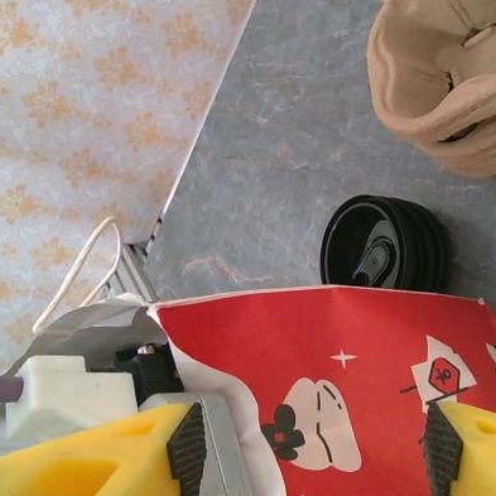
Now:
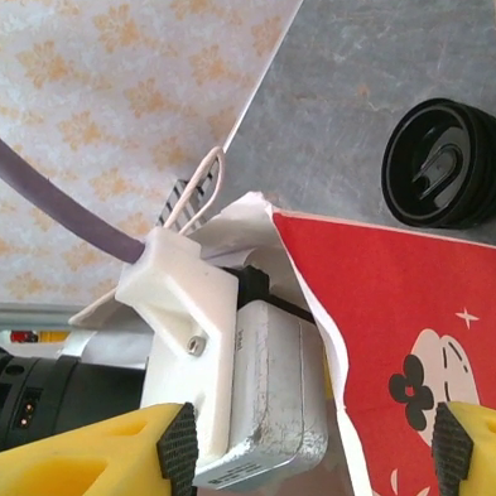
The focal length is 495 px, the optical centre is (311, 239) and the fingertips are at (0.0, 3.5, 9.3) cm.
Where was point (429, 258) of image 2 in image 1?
[306, 310]
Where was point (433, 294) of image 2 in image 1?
[309, 344]
